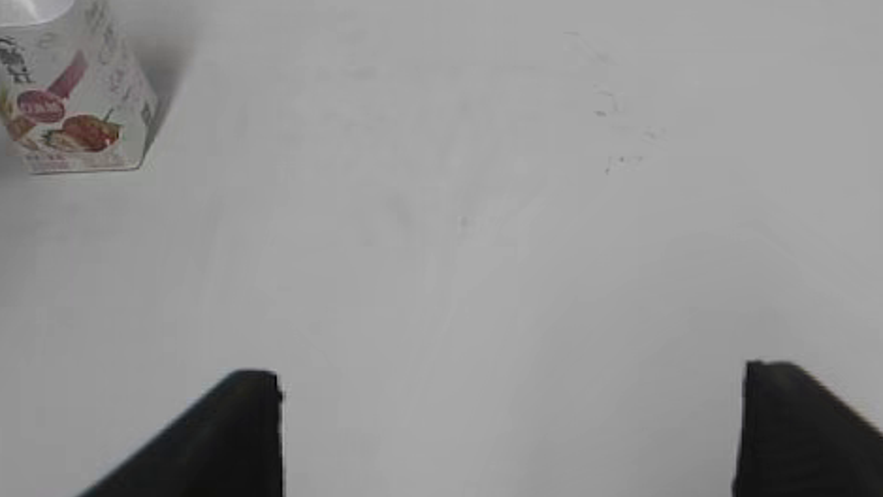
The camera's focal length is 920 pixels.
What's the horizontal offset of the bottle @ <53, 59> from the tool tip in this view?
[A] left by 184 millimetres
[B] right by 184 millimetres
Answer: [A]
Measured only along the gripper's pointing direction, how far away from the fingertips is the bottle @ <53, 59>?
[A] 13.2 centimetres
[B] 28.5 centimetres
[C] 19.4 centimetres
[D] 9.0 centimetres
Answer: [B]
